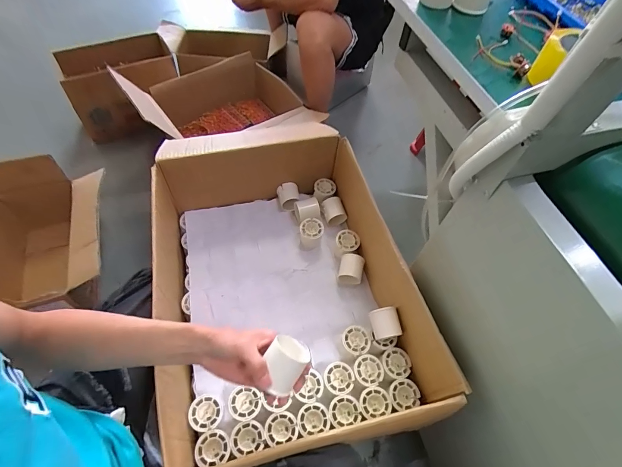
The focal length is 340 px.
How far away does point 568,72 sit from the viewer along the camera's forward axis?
317 mm

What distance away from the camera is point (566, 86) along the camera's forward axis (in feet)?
1.072

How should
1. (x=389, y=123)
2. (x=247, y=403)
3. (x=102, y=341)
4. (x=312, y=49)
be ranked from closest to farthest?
(x=102, y=341)
(x=247, y=403)
(x=312, y=49)
(x=389, y=123)

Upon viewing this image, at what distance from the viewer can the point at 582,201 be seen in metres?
0.454

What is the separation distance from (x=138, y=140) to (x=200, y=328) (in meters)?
1.243

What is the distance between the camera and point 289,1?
45.13 inches

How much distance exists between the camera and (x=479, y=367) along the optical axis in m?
0.770

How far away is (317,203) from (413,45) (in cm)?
39.3

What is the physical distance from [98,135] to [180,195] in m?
0.843

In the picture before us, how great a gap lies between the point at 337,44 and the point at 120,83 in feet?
2.294

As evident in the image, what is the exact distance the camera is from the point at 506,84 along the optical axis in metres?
0.451

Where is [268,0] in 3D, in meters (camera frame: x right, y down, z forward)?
(-0.144, -0.798, 1.157)

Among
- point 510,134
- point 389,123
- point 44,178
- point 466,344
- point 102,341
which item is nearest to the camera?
point 510,134

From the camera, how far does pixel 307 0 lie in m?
1.001

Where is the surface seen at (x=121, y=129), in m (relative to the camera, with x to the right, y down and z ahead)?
(-0.765, -0.420, 1.361)

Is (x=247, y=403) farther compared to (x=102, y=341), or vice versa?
(x=247, y=403)

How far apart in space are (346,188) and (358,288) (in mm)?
243

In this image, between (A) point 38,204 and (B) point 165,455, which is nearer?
(B) point 165,455

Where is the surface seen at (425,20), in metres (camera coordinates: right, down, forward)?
(0.188, -0.351, 0.555)

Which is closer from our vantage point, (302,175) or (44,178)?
(302,175)

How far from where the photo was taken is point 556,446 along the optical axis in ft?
2.189

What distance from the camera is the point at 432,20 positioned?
555mm
